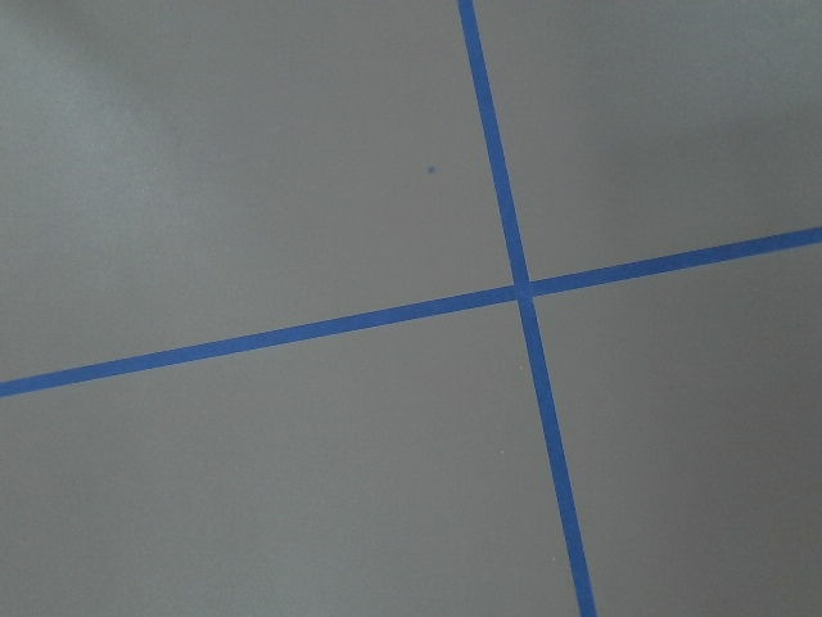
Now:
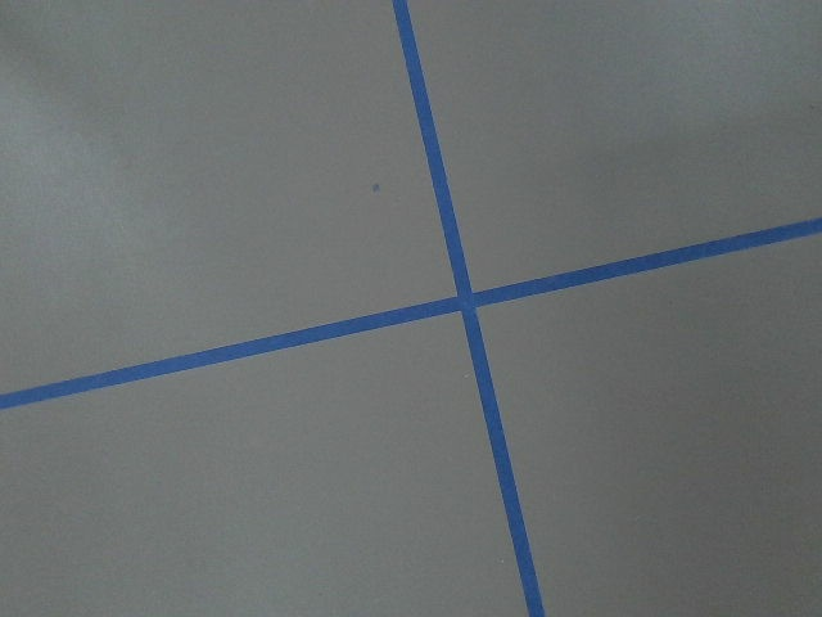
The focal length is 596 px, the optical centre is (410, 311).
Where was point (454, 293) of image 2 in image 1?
[510, 282]
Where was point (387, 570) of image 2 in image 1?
[434, 564]
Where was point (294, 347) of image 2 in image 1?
[344, 333]
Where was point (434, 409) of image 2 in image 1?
[487, 401]
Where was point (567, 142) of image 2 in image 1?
[633, 125]
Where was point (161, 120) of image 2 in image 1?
[212, 97]
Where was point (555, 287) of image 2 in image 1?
[617, 278]
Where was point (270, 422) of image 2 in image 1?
[317, 409]
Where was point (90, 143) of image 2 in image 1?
[140, 119]
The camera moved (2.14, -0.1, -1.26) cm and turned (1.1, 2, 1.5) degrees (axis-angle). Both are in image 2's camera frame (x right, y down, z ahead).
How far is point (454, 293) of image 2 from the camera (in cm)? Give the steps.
In image 1: (510, 282)
Lens distortion: small
With the camera's turn undone = (510, 282) rotated by (-1.1, -2, -1.5) degrees = (488, 291)
Parallax in x = 488 − 454 = 34 px
Pixels from centre = 488 − 410 = 78 px
Depth = (focal length × move right − pixels from centre × move ahead) ÷ parallax = (596 × 2.14 − 78 × (-1.26)) ÷ 34 = (1275.44 − (-98.28)) ÷ 34 = 1373.72 ÷ 34 = 40.4 cm
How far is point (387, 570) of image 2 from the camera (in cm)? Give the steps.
In image 1: (434, 564)
Lens distortion: small
With the camera's turn undone = (434, 564) rotated by (-1.1, -2, -1.5) degrees = (420, 577)
Parallax in x = 420 − 387 = 33 px
Pixels from centre = 420 − 410 = 10 px
Depth = (focal length × move right − pixels from centre × move ahead) ÷ parallax = (596 × 2.14 − 10 × (-1.26)) ÷ 33 = (1275.44 − (-12.6)) ÷ 33 = 1288.04 ÷ 33 = 39.0 cm
